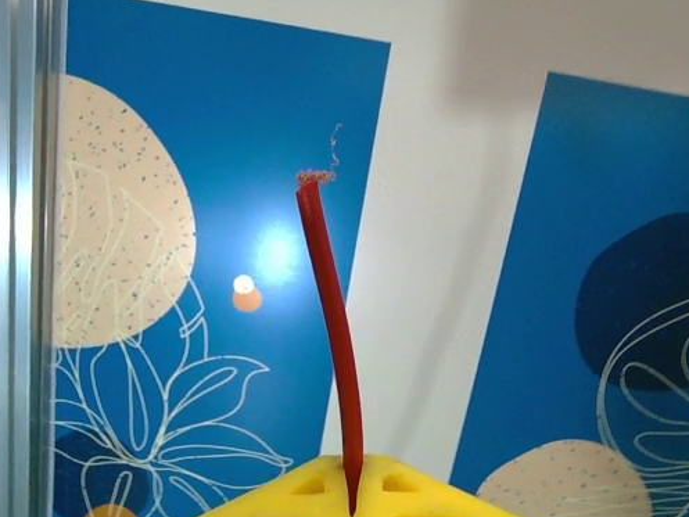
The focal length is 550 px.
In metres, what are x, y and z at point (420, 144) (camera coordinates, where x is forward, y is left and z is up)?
(0.438, -0.061, 0.090)

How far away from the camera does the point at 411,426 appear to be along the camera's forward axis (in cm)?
48.8

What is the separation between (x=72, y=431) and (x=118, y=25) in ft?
1.180

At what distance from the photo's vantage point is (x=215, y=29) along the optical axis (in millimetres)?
425

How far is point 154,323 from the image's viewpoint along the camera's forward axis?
47.7cm

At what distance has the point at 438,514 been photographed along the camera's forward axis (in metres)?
0.070

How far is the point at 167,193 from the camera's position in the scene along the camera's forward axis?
452 millimetres

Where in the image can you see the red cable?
[334,329]

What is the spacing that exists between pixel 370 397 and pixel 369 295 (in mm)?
94

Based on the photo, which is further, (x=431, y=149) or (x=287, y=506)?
(x=431, y=149)

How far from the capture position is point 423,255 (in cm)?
45.6

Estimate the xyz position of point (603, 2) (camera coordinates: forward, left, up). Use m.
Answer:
(0.412, -0.193, 0.191)

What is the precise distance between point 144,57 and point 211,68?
53mm

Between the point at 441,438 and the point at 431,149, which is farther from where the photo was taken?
the point at 441,438

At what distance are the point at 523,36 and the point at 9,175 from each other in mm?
406

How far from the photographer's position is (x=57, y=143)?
17.55 inches

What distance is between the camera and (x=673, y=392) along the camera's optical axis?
1.548ft
